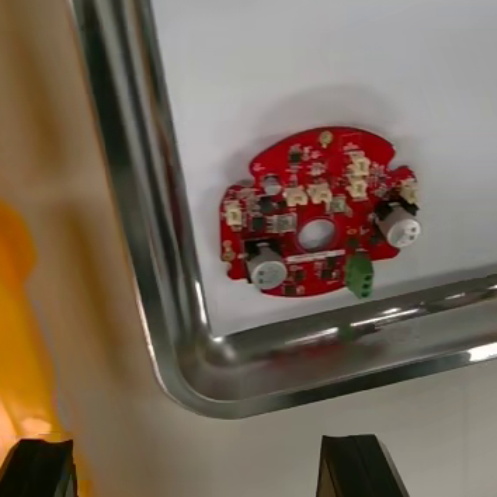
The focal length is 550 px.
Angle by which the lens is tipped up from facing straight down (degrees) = 29
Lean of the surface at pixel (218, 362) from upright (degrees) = 33
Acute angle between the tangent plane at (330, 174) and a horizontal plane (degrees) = 7
